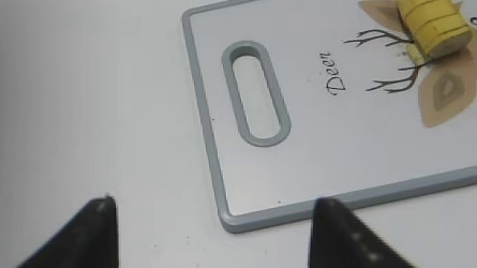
| TCP to the banana along tool axis (centimetres) | 29.7 |
| distance, fingertips to the cutting board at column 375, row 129 (centimetres) | 29.6 |
| side shift to align with the banana (centimetres; use signs: + is right) | 17.4 |
